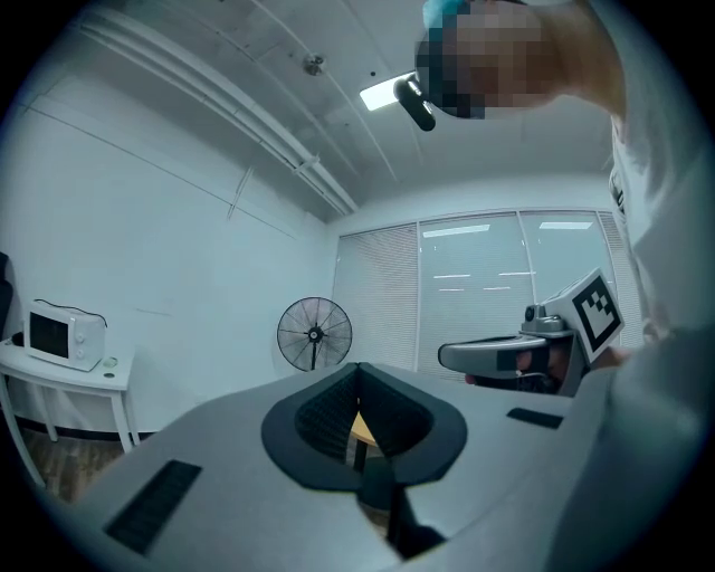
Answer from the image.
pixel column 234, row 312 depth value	142.7 cm
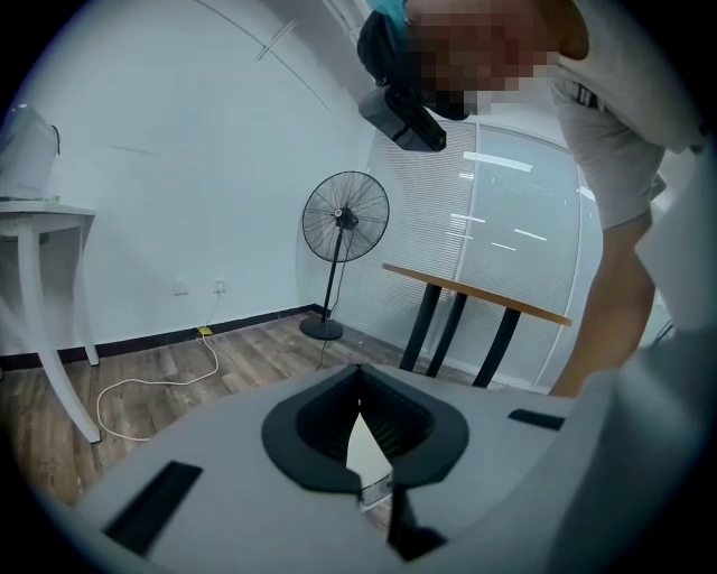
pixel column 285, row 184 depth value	126.1 cm
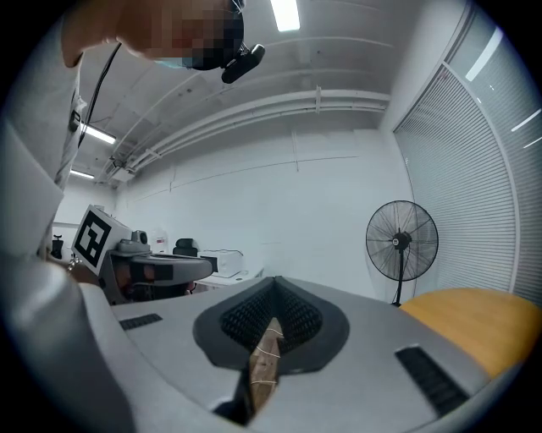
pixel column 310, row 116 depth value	187.5 cm
